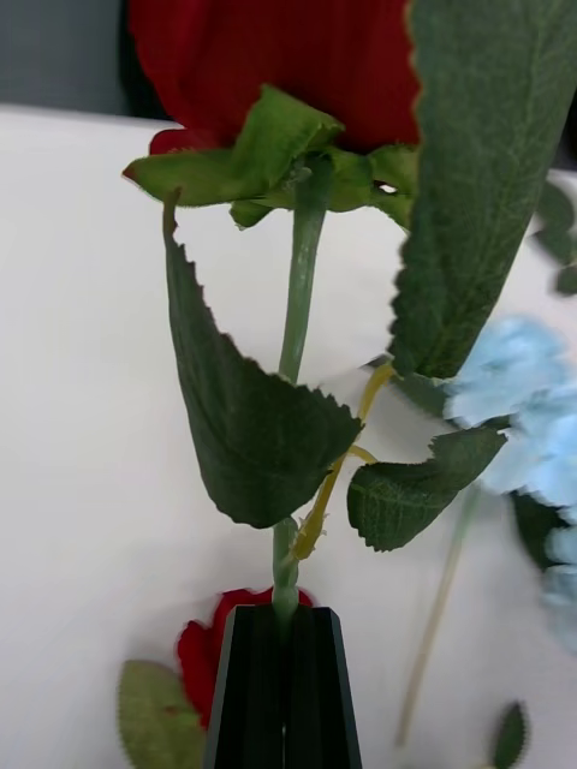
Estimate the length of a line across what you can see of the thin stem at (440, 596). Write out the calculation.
Real size ≈ 18.0 cm
Opposite edges: (397, 746), (473, 485)
Apparent size = √((473 − 397)² + (746 − 485)²) = 272 px
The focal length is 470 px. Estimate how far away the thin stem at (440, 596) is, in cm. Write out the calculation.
Distance = focal length × real size / apparent size = 470 × 18.0 / 272 = 31.1 cm
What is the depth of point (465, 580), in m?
0.34
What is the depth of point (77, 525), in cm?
24.6
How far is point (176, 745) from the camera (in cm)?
24.3
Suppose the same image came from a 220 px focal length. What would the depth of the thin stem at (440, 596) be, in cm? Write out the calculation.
Distance = focal length × real size / apparent size = 220 × 18.0 / 272 = 14.6 cm
